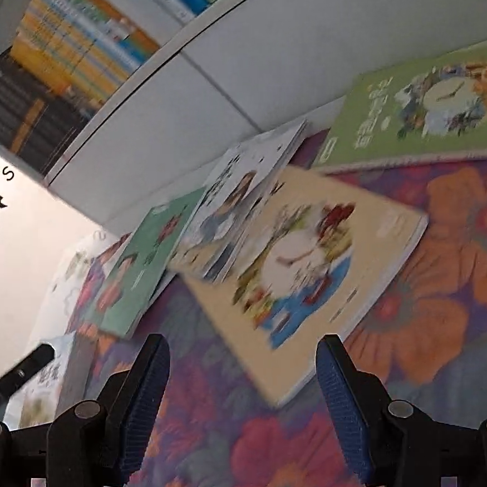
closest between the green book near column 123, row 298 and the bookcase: the bookcase
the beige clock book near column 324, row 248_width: 170 mm
